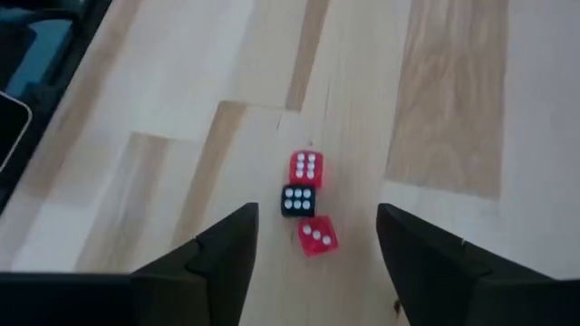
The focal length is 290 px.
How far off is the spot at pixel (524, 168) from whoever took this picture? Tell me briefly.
Approximately 122 mm.
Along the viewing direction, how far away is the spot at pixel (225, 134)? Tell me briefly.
Somewhere near 149 mm.
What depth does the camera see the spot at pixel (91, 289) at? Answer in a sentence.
It's about 36 mm away.
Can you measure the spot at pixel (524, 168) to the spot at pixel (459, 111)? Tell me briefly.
Around 35 mm, point to point.
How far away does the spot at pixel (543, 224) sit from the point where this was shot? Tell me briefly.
Roughly 115 mm.
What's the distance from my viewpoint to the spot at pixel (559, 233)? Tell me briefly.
Looks like 113 mm.
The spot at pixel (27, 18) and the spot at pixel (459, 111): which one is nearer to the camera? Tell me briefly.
Looks like the spot at pixel (459, 111).
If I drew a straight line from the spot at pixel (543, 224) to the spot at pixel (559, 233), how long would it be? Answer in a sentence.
The distance is about 6 mm.
